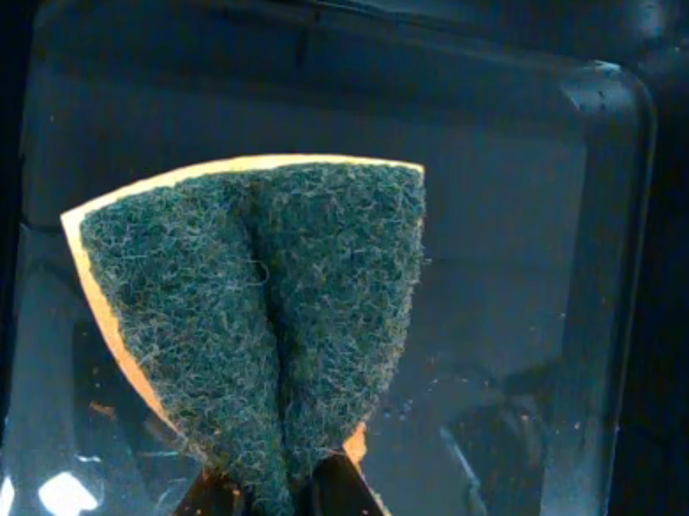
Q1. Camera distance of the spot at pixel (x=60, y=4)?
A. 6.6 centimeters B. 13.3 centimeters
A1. B

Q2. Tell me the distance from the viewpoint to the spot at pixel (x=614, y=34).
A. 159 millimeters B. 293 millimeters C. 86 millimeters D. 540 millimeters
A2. A

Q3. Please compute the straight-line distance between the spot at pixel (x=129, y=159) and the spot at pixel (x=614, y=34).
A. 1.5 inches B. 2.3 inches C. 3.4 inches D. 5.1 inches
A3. D

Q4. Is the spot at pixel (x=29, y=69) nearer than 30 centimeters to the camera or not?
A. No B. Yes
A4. B

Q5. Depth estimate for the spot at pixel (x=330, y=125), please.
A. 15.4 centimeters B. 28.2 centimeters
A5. A

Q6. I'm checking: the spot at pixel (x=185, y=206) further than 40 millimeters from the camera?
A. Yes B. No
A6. A

